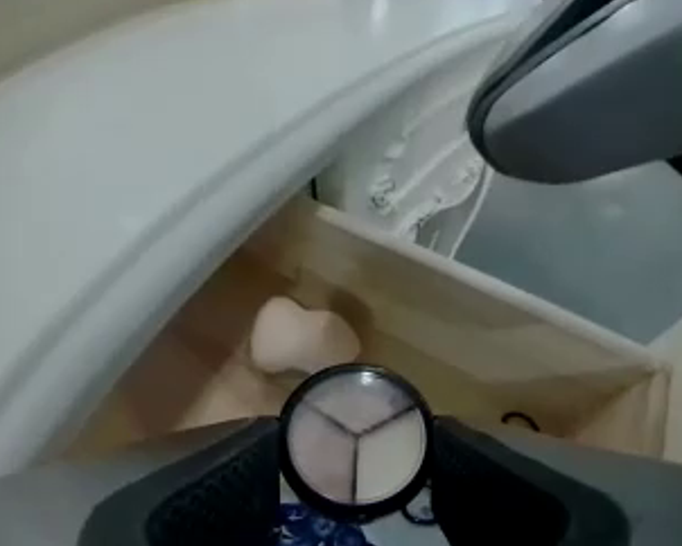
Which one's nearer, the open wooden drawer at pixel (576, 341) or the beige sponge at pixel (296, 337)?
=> the open wooden drawer
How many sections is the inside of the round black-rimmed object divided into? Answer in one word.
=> Three
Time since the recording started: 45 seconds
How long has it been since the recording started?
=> It has been 45 seconds since the recording started.
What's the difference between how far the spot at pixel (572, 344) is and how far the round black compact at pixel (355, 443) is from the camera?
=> 32 mm
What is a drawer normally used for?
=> It is used for storing things.
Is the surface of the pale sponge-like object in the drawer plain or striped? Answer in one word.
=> Plain
